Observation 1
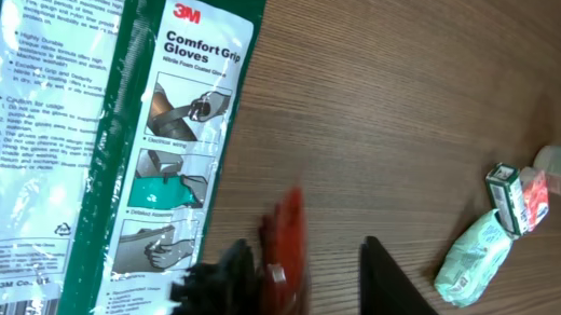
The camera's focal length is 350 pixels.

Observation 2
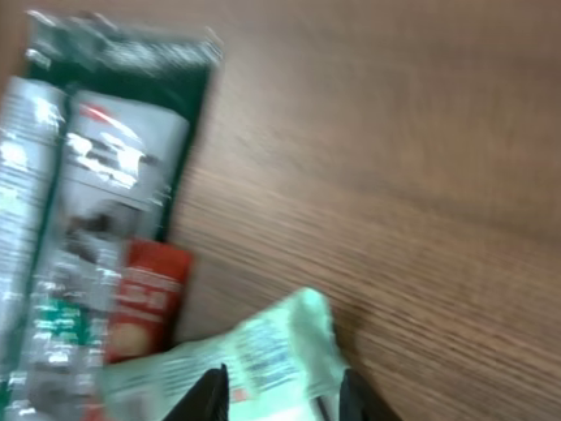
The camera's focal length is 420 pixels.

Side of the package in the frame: left.
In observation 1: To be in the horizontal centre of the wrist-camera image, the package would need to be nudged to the left.
